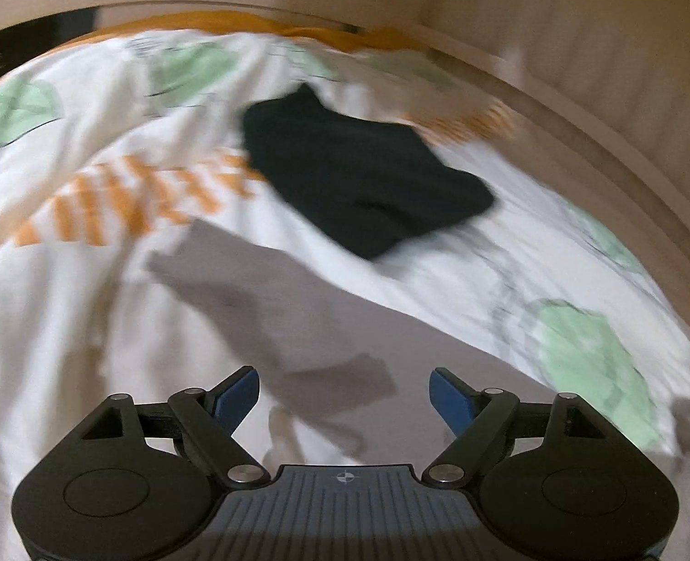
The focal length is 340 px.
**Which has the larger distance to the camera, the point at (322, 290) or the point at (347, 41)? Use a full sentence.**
Ranking the point at (322, 290) and the point at (347, 41) by depth, the farther comes out as the point at (347, 41).

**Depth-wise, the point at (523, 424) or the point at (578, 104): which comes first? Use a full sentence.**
Of the point at (523, 424) and the point at (578, 104), the lower depth value goes to the point at (523, 424).

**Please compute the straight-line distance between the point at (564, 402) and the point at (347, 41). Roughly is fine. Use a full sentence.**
A straight line from the point at (564, 402) to the point at (347, 41) would be 92 centimeters long.

